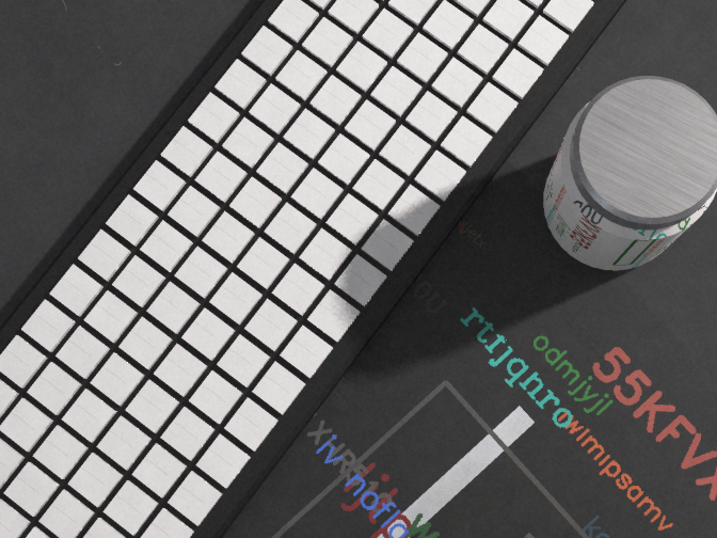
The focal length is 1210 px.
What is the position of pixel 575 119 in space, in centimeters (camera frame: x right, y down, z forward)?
(8.3, -5.7, 45.9)

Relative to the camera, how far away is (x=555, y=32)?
1.731ft

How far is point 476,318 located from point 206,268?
11.8 cm

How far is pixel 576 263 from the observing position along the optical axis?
1.729 ft

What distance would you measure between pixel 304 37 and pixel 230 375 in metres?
0.152

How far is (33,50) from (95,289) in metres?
0.120

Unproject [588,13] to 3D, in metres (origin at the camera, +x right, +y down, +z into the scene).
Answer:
(0.102, -0.113, 0.531)

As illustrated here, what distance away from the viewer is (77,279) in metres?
0.521

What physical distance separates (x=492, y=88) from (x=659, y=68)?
8.0 cm

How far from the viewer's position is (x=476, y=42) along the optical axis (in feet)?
1.735

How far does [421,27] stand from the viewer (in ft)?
1.753

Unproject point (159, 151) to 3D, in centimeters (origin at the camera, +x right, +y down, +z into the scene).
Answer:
(-8.7, -5.1, 53.2)

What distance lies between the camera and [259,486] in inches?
20.23

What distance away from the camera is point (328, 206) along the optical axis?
52.0cm

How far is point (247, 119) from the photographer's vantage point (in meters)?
0.529

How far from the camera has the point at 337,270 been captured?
51.9 centimetres

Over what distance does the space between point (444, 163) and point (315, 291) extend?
78 millimetres

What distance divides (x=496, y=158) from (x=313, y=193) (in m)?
0.081
